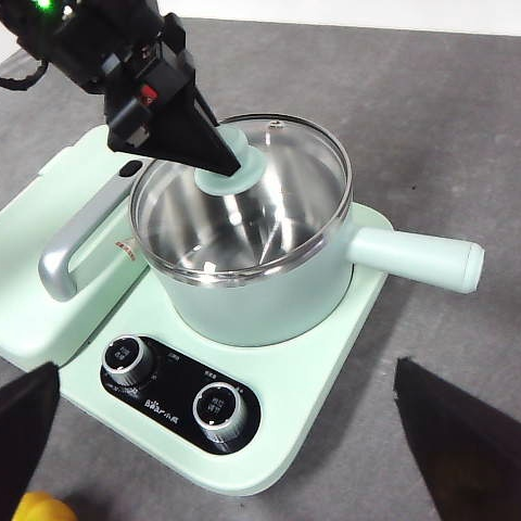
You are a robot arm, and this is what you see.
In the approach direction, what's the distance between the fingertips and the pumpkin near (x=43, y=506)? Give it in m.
I'd say 0.146 m.
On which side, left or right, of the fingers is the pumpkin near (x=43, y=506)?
I'm going with left.
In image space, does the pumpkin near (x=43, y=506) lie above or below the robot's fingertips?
In the photo, the pumpkin near (x=43, y=506) is below the robot's fingertips.
